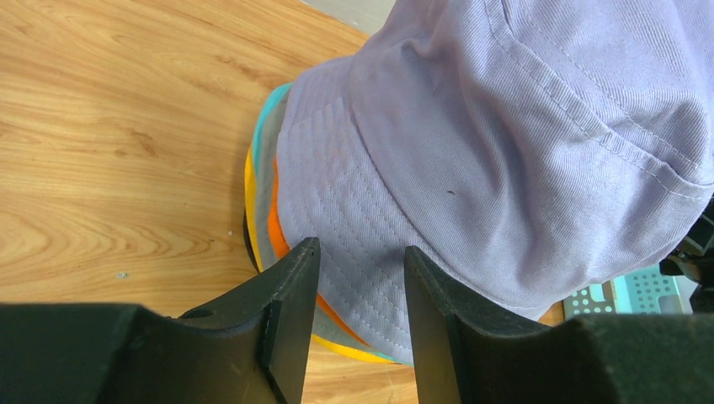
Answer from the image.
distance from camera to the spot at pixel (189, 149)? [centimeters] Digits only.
31.1
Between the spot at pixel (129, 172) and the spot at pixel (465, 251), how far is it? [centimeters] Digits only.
26.3
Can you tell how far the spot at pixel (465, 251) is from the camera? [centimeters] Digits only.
14.1
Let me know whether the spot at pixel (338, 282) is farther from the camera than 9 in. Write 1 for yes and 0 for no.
0
